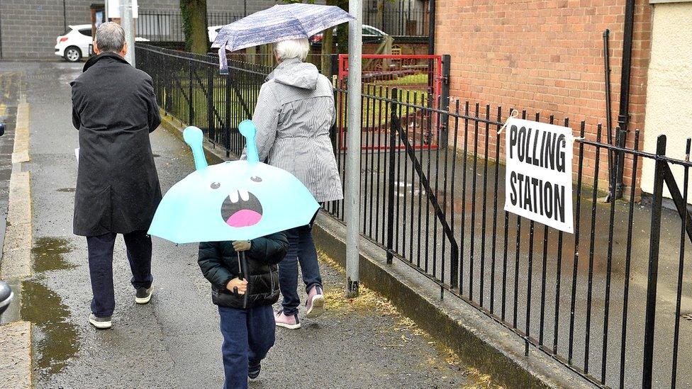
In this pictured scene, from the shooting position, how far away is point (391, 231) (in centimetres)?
597

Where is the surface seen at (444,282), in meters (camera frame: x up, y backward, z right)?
(-0.54, -5.27, 0.61)

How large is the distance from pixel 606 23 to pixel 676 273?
11.5 feet

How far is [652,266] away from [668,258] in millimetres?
3229

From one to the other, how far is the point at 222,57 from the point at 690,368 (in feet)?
10.5

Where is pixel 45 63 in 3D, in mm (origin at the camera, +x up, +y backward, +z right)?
(4957, -32281, -11375)

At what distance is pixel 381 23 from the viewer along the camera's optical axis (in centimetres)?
3275

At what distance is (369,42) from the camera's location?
1128 inches

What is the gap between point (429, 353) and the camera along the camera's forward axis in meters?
4.88

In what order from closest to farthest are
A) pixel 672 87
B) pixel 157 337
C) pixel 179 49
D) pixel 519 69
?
1. pixel 157 337
2. pixel 672 87
3. pixel 519 69
4. pixel 179 49

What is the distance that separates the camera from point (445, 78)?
38.7ft

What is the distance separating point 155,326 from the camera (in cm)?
539

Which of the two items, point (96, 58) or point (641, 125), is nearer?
point (96, 58)

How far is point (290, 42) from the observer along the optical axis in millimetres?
4934

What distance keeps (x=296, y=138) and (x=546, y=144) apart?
1643 millimetres

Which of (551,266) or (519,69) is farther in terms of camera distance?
(519,69)

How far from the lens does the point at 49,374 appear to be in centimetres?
462

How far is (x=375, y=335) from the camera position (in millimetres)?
5195

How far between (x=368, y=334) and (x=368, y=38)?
24595 mm

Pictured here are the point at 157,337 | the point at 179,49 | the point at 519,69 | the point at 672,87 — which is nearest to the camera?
the point at 157,337

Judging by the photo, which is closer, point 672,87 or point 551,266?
point 551,266

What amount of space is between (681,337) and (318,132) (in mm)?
2414

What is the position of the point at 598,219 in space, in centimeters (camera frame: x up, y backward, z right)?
(-23, -779, 231)
